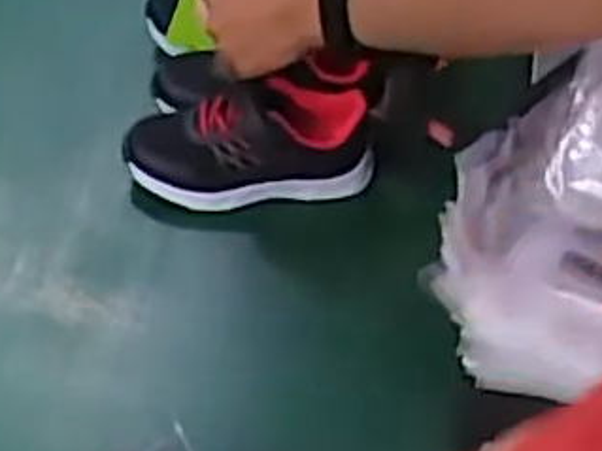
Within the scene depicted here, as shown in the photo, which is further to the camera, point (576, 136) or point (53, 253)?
point (53, 253)

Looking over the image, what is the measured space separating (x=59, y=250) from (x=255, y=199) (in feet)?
0.526

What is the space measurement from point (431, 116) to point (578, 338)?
0.386 metres

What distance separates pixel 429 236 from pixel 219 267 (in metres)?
0.167

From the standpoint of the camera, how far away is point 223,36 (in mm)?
838

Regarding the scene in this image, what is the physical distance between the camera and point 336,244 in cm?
88.9

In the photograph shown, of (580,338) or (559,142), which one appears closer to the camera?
(580,338)

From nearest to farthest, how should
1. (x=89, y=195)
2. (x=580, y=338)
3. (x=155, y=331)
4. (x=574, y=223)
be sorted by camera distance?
(x=580, y=338), (x=574, y=223), (x=155, y=331), (x=89, y=195)

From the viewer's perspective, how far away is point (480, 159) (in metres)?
0.723

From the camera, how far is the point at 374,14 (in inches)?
27.49

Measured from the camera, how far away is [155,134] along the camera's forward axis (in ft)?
2.935

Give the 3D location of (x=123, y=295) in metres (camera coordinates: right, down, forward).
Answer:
(-0.133, 0.052, 0.828)

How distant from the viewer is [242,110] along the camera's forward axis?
86.4 cm

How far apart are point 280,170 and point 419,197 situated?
115mm

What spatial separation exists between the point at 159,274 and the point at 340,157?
17.2 cm

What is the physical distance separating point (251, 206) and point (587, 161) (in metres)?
0.269

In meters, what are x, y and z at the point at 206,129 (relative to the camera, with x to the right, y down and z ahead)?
(-0.076, -0.077, 0.894)

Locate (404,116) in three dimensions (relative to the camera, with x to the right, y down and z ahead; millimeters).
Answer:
(80, -86, 896)

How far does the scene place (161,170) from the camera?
0.880 metres

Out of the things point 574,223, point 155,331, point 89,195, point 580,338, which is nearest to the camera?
point 580,338

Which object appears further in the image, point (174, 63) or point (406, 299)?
point (174, 63)

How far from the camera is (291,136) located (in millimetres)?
868

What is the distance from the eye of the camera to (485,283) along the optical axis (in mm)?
617
